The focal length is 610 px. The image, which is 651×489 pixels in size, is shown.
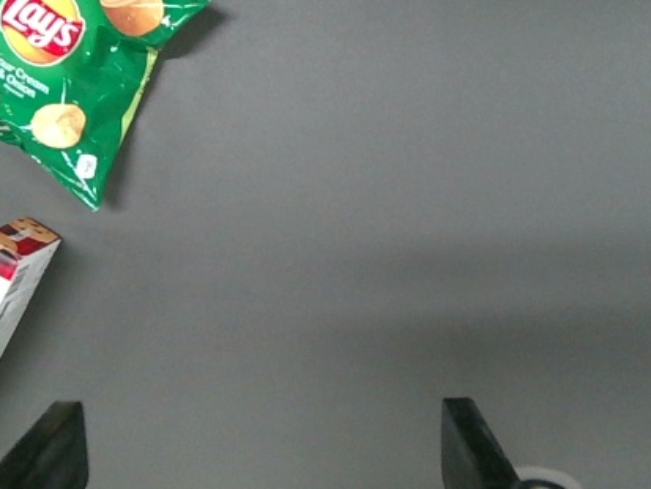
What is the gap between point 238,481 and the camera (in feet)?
1.972

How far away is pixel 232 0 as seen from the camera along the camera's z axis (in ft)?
1.664

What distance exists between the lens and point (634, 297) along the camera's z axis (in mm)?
553

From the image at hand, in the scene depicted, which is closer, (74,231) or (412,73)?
(412,73)

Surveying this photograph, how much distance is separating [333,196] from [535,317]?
8.33 inches

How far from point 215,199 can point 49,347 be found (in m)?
0.216

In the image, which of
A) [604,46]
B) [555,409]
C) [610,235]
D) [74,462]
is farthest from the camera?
[555,409]

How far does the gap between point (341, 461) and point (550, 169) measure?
13.01 inches

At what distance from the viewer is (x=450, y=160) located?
1.744ft

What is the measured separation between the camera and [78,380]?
58.3 cm

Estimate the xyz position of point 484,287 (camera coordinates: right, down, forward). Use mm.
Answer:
(142, 38, 555)

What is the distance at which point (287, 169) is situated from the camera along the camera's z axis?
0.537 metres

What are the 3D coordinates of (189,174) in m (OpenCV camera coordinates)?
(-0.121, -0.063, 0.539)

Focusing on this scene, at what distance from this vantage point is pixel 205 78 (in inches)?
20.53

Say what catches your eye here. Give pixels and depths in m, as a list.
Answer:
- chip bag (65, 33): 0.444 m

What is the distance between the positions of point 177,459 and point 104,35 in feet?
1.297

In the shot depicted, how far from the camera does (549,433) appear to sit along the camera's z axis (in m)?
0.582

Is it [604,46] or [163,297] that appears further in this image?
[163,297]
